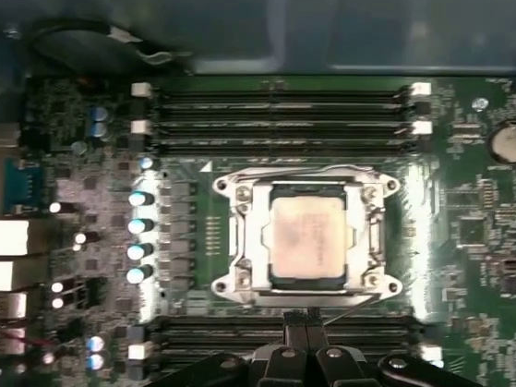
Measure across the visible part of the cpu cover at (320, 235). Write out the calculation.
True span ≈ 8.2 cm
Endpoints: (230, 236), (383, 235)
Span in pixels = √((383 - 230)² + (236 - 235)²) = 153 px
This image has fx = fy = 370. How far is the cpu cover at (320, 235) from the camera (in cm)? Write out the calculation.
Depth = focal length × true span / span in pixels = 370 × 8.2 / 153 = 19.8 cm
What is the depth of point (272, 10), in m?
0.14
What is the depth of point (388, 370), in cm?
10.1
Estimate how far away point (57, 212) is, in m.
0.19
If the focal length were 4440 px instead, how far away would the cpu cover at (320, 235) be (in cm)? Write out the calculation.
Depth = focal length × true span / span in pixels = 4440 × 8.2 / 153 = 238.0 cm
